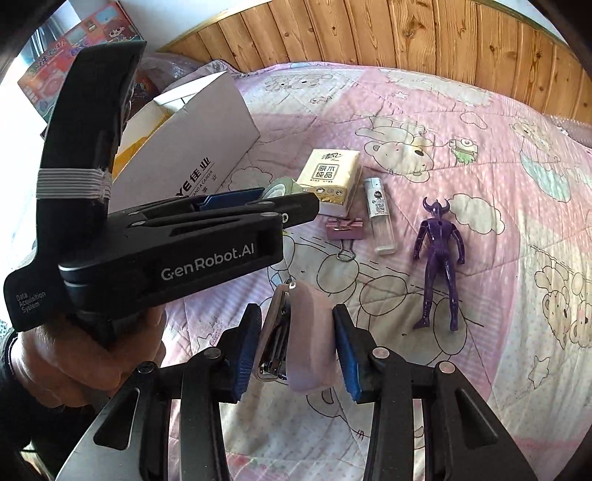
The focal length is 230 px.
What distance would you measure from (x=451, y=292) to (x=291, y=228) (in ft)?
0.51

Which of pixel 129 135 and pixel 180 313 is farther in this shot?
pixel 129 135

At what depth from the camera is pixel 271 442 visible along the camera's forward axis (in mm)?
134

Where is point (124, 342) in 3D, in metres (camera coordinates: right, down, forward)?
(-0.089, 0.048, 0.086)

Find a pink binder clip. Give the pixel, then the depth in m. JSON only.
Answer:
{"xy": [344, 233], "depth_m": 0.196}

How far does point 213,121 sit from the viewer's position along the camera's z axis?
232mm

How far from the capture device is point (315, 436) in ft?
0.43

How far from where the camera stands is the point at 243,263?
75 mm

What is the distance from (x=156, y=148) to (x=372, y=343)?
0.24 meters

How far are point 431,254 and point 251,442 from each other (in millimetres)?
215

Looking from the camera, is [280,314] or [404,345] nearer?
[280,314]

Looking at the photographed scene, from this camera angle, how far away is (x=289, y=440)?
0.13 meters

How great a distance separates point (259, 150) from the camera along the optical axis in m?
0.30

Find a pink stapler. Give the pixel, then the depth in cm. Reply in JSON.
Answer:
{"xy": [300, 333], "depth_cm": 10.5}

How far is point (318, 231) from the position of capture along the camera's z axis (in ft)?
0.69

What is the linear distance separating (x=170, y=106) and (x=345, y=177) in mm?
356

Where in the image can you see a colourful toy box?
(73, 37)

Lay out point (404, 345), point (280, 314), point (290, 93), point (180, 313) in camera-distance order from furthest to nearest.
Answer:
point (290, 93), point (180, 313), point (404, 345), point (280, 314)

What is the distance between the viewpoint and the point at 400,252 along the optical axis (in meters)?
0.18

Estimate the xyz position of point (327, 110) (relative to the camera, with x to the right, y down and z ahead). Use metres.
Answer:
(0.049, -0.218, 0.304)
